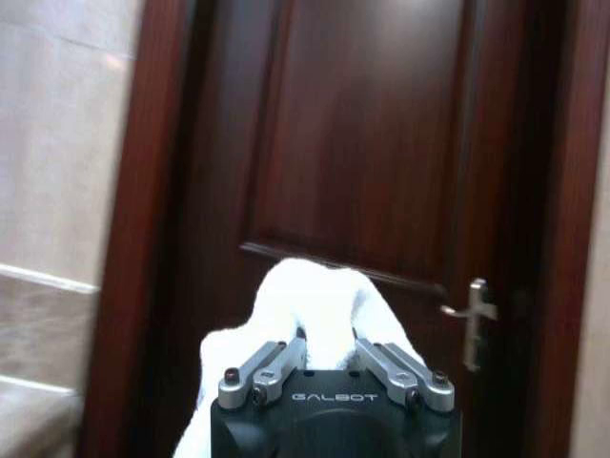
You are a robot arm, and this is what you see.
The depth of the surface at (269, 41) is 639 millimeters.
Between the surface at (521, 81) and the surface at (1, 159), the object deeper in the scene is the surface at (521, 81).
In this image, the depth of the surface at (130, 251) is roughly 494 millimeters.
